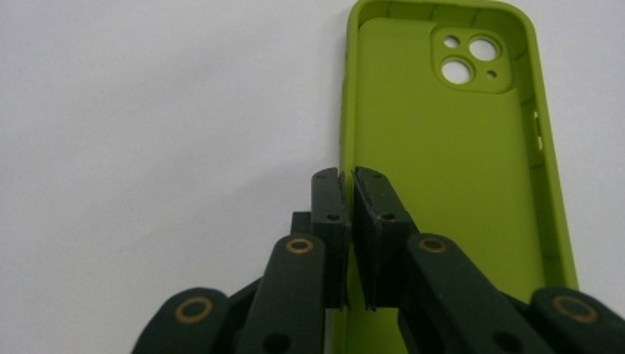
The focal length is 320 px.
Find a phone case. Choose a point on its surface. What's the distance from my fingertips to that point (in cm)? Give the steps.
Where the fingertips would meet: pixel (341, 195), depth: about 11.2 cm
Phone case: pixel (454, 137), depth: about 11.3 cm
Forward = object depth - fingertip depth = 11.3 - 11.2 = 0.1 cm
Right of the fingertips: about 4.0 cm
Down from the fingertips: about -2.0 cm
Straight-line distance = sqrt(forward^2 + right^2 + down^2) = sqrt(0.1^2 + 4.0^2 + (-2.0)^2) = 4.5 cm
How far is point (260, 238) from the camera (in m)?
0.110
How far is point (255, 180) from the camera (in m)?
0.117
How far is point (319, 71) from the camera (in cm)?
13.3
